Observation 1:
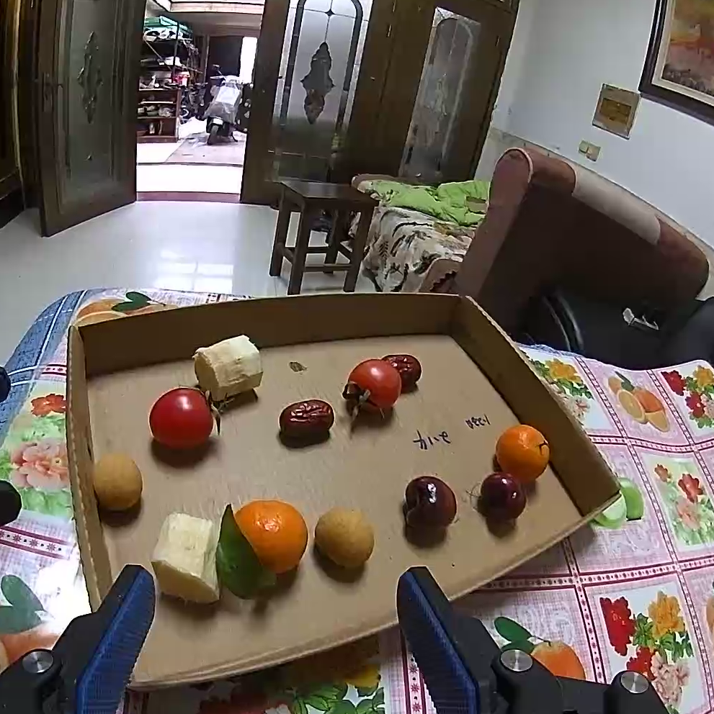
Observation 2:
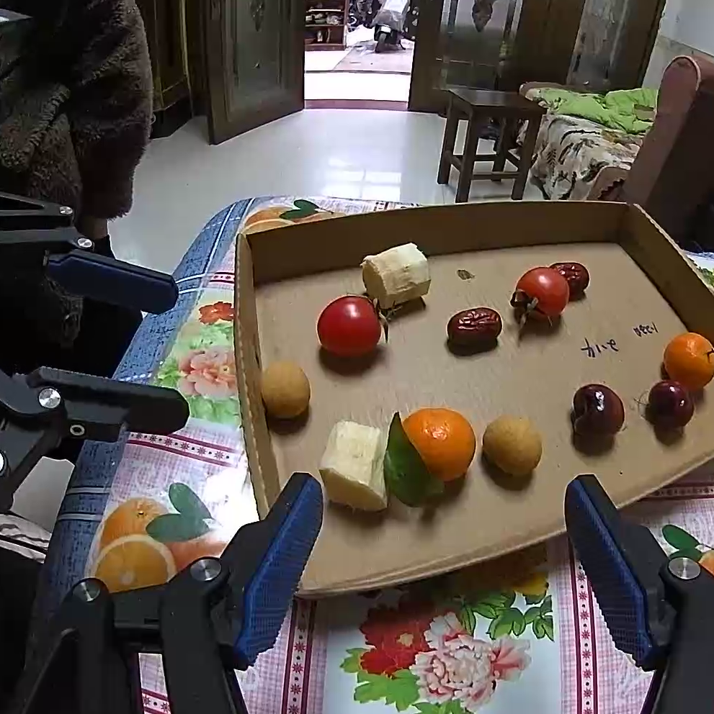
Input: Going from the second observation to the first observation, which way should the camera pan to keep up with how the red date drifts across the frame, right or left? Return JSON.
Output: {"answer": "left"}
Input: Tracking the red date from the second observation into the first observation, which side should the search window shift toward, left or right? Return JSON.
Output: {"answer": "left"}
